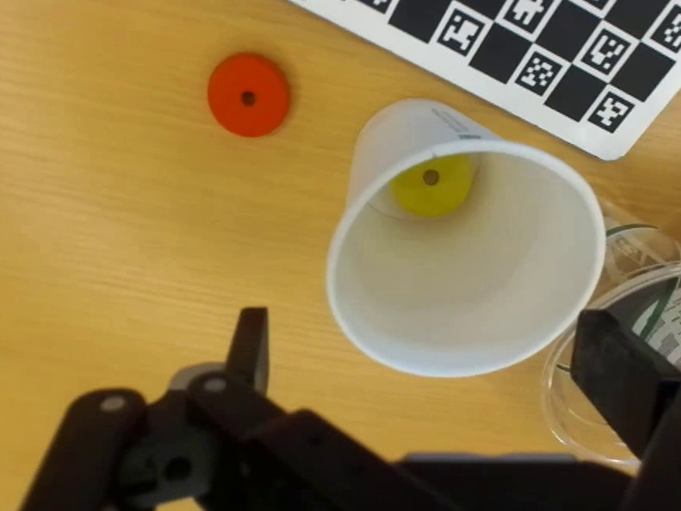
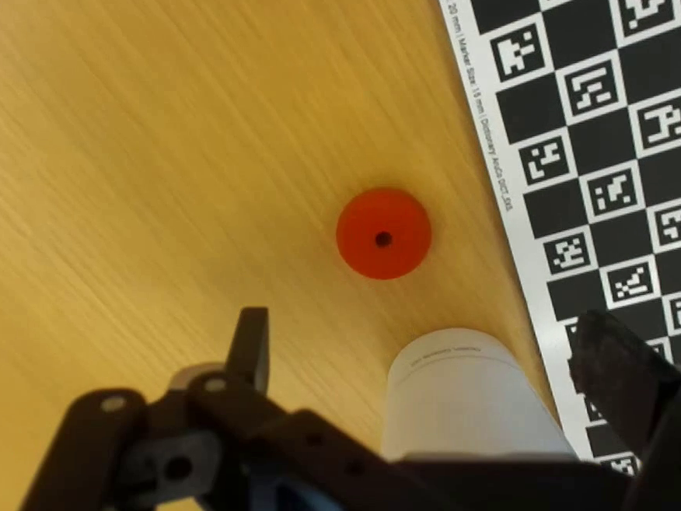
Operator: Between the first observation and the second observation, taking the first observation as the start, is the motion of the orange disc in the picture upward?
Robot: no
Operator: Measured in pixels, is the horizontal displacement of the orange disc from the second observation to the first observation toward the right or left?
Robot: left
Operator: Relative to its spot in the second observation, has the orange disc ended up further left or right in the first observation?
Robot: left
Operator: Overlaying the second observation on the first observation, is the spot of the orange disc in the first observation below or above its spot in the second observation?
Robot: above
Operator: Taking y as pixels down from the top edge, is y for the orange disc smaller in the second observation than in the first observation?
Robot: no
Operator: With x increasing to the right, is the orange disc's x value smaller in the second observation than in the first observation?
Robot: no
